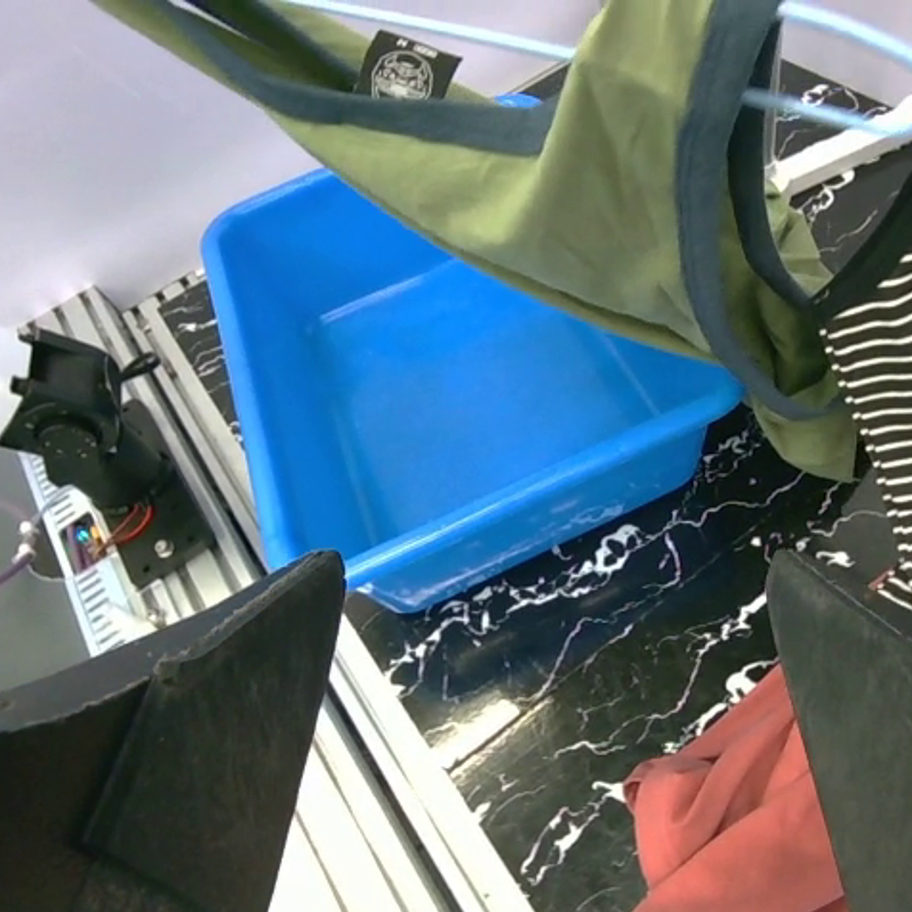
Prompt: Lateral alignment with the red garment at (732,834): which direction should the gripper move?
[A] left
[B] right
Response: [B] right

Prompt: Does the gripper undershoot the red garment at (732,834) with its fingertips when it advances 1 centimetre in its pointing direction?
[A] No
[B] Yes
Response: [B] Yes

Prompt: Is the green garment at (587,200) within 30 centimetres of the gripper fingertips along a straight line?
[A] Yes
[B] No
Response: [A] Yes

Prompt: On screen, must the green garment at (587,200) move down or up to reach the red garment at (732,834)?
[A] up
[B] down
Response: [B] down

